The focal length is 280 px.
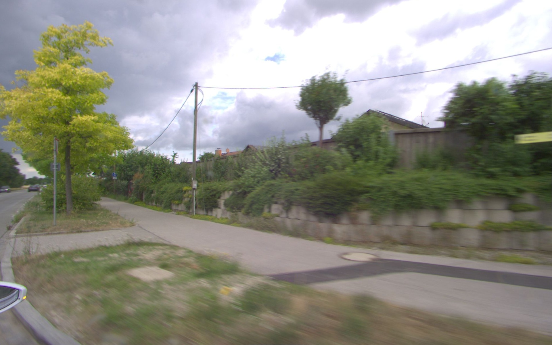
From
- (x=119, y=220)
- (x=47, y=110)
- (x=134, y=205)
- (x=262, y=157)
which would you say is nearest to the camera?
(x=47, y=110)

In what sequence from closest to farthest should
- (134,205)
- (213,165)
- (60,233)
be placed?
(60,233)
(213,165)
(134,205)

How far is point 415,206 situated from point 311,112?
17.5ft

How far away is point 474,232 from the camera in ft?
20.3

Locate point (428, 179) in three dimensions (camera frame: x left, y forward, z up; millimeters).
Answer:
(-3794, 7037, -51)

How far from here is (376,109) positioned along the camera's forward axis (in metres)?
10.0

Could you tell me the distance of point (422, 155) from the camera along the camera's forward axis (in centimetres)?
829

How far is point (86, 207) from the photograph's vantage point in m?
13.9

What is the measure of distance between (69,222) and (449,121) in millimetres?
11823

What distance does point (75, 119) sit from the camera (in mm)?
9374

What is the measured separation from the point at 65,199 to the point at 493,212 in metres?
16.1

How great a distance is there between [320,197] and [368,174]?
1.42m

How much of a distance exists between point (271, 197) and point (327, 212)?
8.95 feet

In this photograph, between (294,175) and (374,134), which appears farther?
(294,175)

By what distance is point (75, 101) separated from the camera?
9581 millimetres

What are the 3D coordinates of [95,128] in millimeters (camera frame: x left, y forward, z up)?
(6368, 9936, 1673)

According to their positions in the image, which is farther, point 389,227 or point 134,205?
point 134,205

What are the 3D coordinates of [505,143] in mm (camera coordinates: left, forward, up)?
(-5810, 7168, 835)

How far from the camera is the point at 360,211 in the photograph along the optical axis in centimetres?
726

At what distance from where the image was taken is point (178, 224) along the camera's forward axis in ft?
33.1

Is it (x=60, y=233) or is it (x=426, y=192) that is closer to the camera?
(x=426, y=192)

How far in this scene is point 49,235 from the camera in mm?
7558

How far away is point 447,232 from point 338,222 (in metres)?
2.43
